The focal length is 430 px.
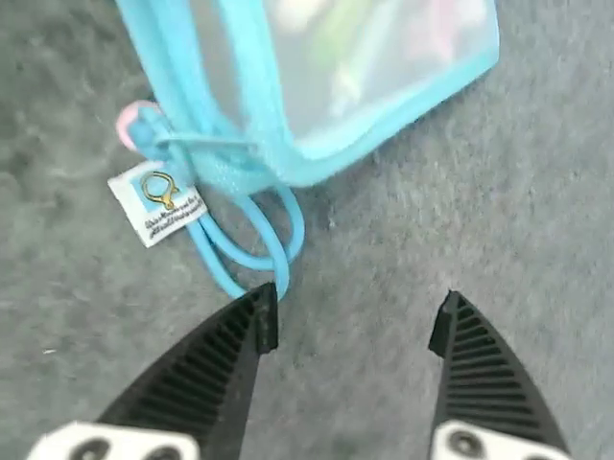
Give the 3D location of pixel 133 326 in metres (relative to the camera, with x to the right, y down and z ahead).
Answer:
(-0.072, 0.038, 0.172)

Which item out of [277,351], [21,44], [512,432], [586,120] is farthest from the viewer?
[586,120]

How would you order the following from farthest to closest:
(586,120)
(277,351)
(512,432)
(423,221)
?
(586,120)
(423,221)
(277,351)
(512,432)

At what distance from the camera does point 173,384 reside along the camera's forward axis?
89 mm

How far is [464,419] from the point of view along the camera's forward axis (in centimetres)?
8.4

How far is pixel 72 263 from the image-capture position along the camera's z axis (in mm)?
163

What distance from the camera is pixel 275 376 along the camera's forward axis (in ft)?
0.642

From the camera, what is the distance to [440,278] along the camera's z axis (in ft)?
0.779

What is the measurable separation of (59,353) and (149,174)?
0.075 metres

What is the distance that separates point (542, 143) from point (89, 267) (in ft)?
0.886

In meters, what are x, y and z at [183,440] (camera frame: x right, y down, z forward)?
(-0.023, 0.036, 0.074)

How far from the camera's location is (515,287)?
0.263m

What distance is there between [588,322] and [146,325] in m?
0.277

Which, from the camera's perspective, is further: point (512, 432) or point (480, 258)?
point (480, 258)

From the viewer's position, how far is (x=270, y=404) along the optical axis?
194mm

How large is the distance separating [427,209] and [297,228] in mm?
79

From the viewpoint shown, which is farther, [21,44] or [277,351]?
[277,351]

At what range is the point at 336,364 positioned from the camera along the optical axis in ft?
0.686

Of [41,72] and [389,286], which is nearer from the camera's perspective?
[41,72]

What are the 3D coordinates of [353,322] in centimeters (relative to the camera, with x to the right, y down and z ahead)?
(1.9, 4.5, 21.3)

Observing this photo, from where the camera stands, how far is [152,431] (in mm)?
76

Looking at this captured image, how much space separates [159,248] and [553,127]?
0.258 meters

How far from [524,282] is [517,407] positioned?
200mm
